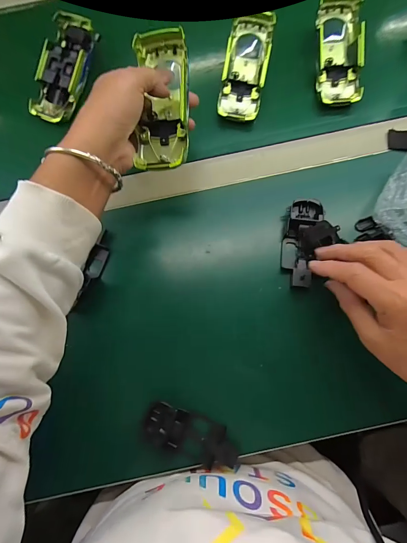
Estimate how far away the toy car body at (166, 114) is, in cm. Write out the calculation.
Edge pixels: (160, 29), (162, 169)
True size ≈ 14.0 cm
Size in pixels = √((162 − 160)² + (169 − 29)²) = 140 px
Focal length ≈ 300 px
Depth = focal length × true size ÷ size in pixels = 300 × 14.0 ÷ 140 = 30.0 cm
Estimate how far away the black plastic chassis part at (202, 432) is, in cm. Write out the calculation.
Edge pixels: (144, 415), (238, 457)
True size ≈ 10.7 cm
Size in pixels = √((238 − 144)² + (457 − 415)²) = 103 px
Depth = focal length × true size ÷ size in pixels = 300 × 10.7 ÷ 103 = 31.2 cm
